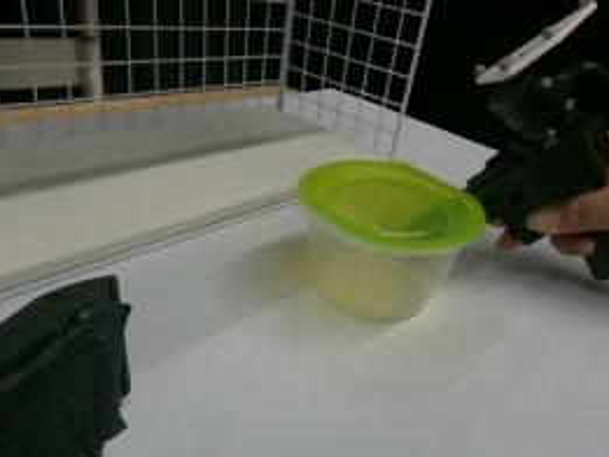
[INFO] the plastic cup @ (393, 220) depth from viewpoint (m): 0.319
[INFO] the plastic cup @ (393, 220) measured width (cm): 9.7
